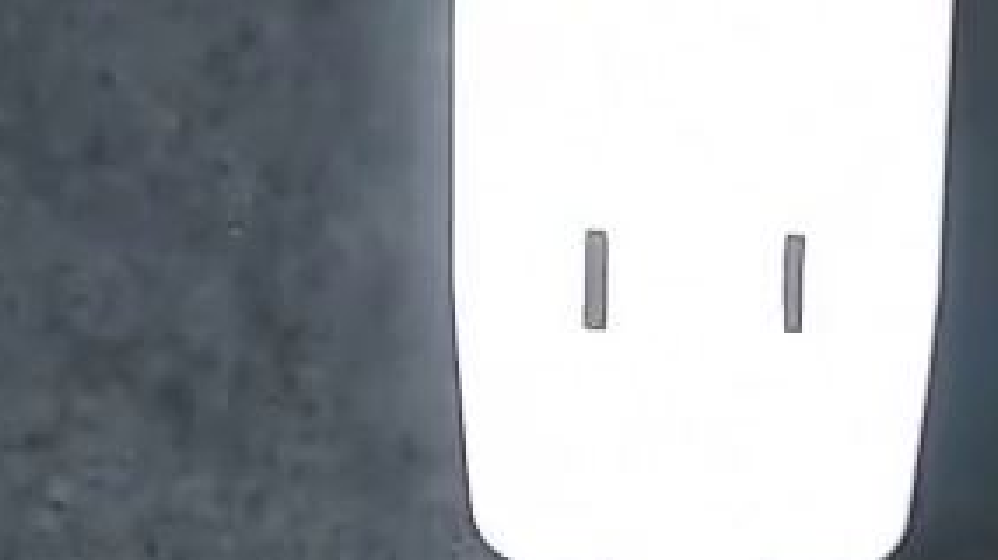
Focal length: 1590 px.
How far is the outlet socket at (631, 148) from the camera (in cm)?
9.0
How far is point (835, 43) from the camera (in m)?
0.09
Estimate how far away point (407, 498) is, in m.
0.12
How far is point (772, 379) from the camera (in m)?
0.09
